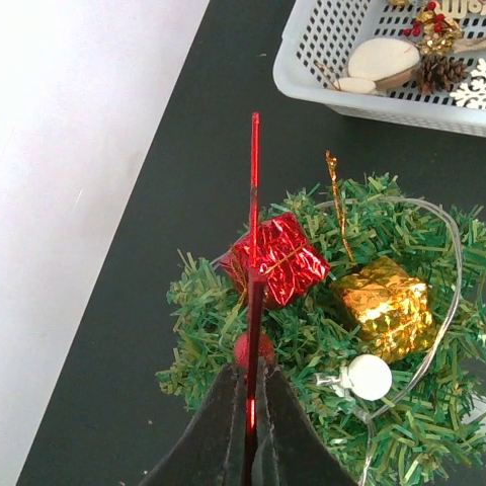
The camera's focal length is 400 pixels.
The pinecone @ (439, 73) width, in cm? Round it. Say it as you would aloud. five centimetres
Please tell me the depth of the pinecone @ (439, 73) as seen from the camera. [cm] Round it. Say it as you would aloud. forty centimetres
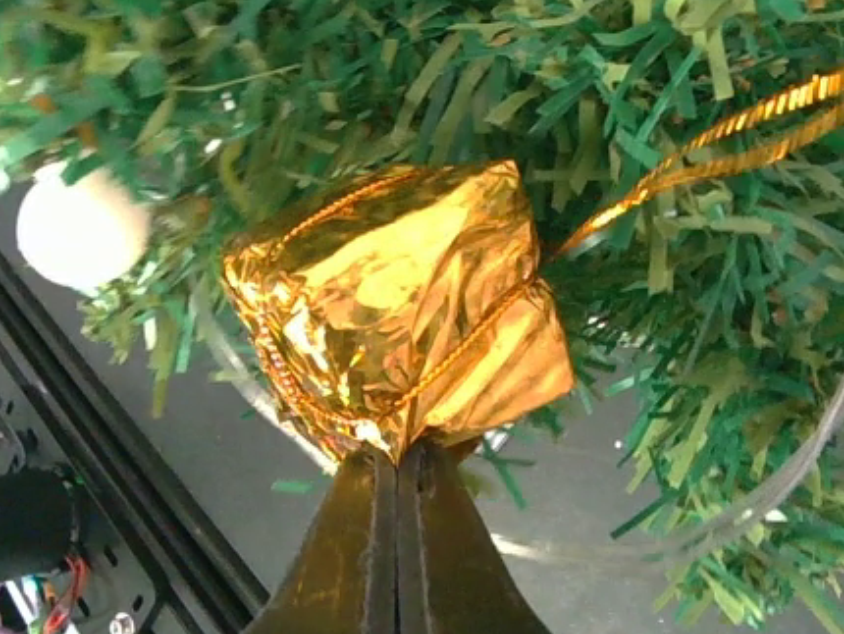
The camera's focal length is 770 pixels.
The gold foil gift-box ornament @ (395, 309) width, in cm? Round it. Say it as you would aloud. four centimetres
Please tell me the depth of the gold foil gift-box ornament @ (395, 309) as seen from the camera. [cm] Round it. Say it as you would aloud. nine centimetres
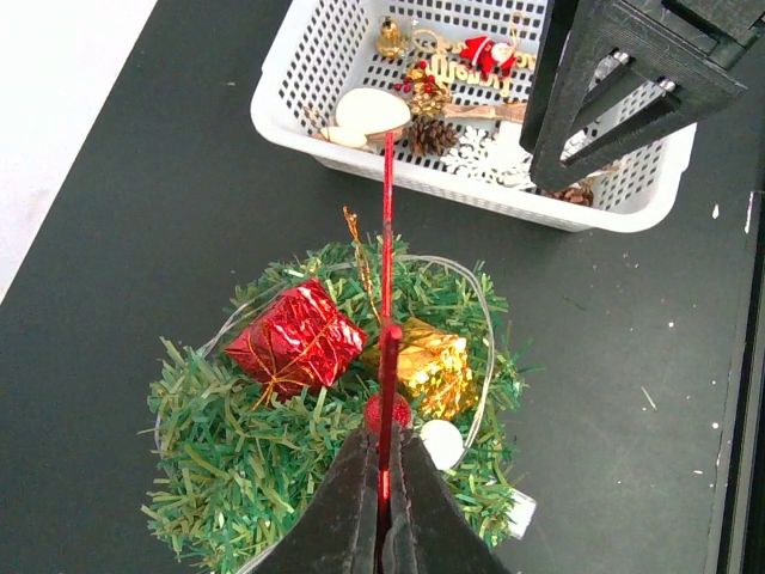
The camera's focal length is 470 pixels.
The red foil gift-box ornament @ (301, 343) width, in cm? Round it. Say it as you would aloud. four centimetres
Please tell me the depth of the red foil gift-box ornament @ (301, 343) as seen from the camera. [cm] Round it. Say it as you would aloud. sixteen centimetres
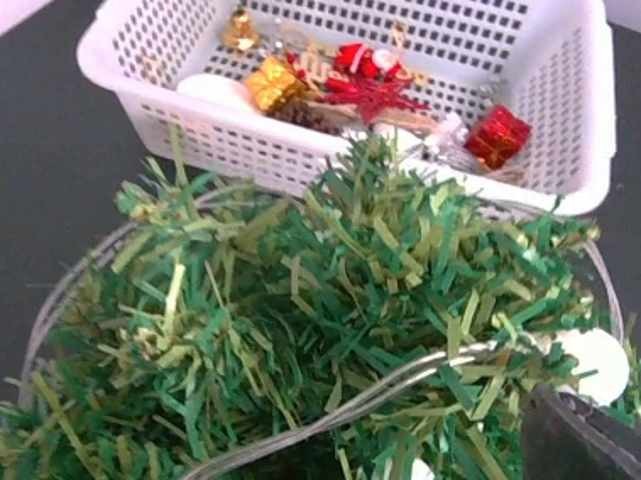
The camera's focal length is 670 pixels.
The red foil ornament @ (498, 137) width, in cm? Round it. Say it as you would aloud. four centimetres
Please tell me the depth of the gold foil gift-box ornament @ (271, 83) as seen from the camera. [cm] Round it. Say it as you would aloud. fifty-one centimetres
